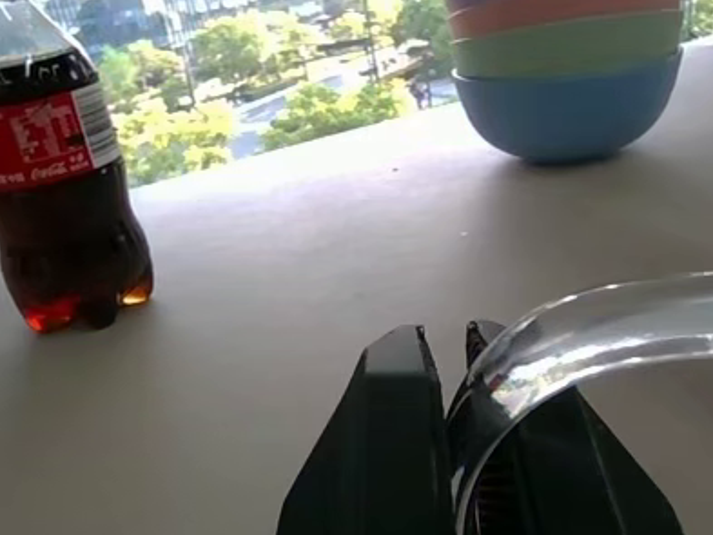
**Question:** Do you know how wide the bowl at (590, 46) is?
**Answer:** 0.025 m

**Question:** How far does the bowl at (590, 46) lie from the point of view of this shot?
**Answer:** 0.362 m

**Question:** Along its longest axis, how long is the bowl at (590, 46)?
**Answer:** 0.123 m

